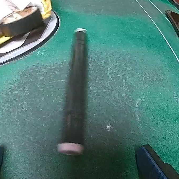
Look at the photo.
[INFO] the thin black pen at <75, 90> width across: 1.9cm
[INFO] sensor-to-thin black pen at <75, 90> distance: 14.7cm
